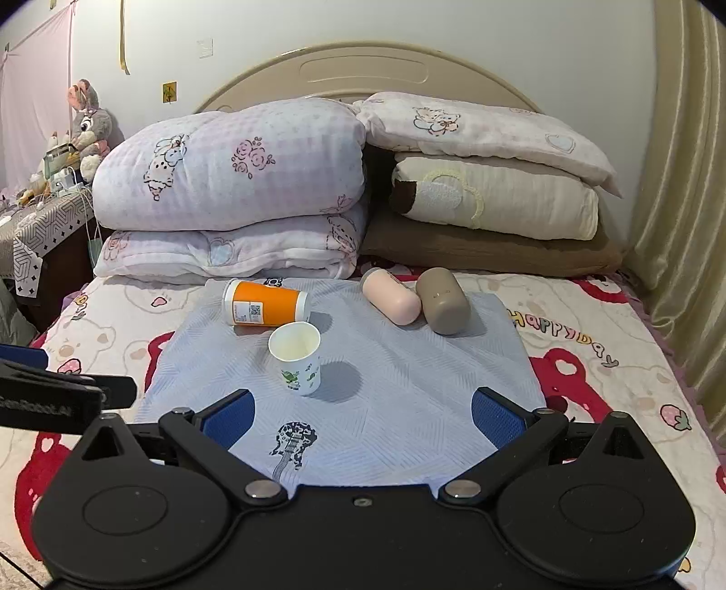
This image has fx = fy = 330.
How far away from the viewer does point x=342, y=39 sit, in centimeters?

Around 80.0 centimeters

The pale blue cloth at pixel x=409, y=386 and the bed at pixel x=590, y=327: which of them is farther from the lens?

The bed

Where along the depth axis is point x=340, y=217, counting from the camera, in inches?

Around 26.3 inches

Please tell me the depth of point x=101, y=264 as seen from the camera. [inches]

Around 24.6 inches

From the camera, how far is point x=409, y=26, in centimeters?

Around 75.4 centimeters

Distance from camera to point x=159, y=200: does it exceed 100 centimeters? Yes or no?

No

